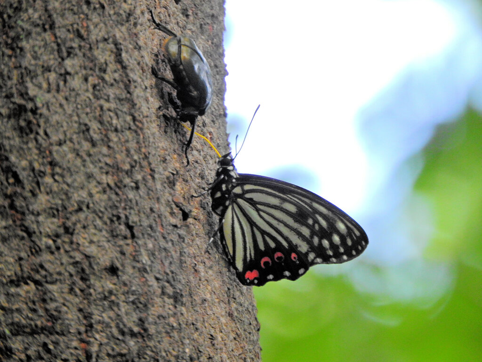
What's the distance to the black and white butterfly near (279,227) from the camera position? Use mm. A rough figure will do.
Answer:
164 mm
